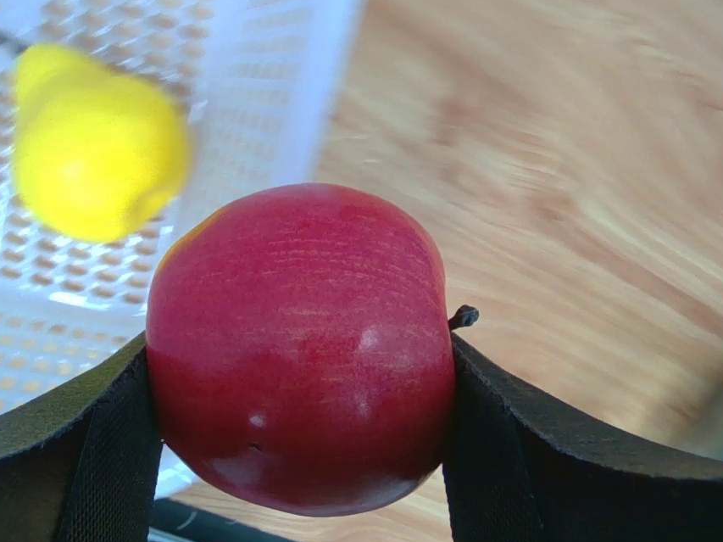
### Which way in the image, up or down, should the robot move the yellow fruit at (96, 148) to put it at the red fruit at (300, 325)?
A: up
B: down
B

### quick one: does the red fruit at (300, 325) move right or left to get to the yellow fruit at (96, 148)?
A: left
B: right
A

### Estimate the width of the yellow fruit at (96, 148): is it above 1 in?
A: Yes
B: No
A

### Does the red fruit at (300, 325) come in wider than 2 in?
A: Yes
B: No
A

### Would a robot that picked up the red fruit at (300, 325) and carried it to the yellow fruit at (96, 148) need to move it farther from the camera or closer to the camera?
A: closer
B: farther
B

